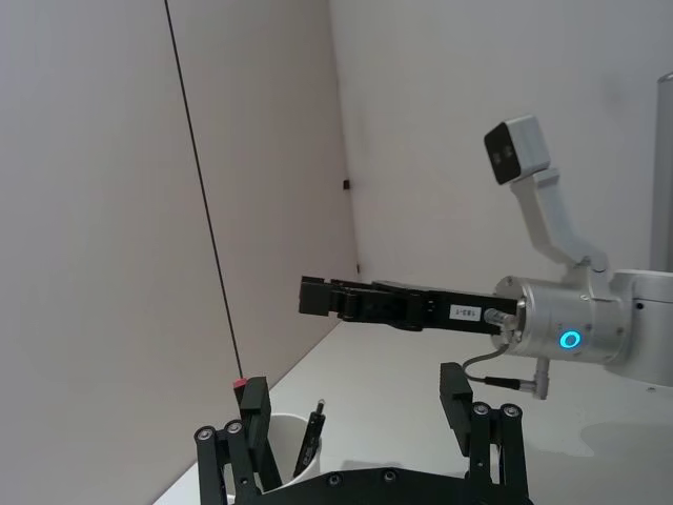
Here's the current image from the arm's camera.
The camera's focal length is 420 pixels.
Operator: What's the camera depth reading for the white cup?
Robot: 13.4 in
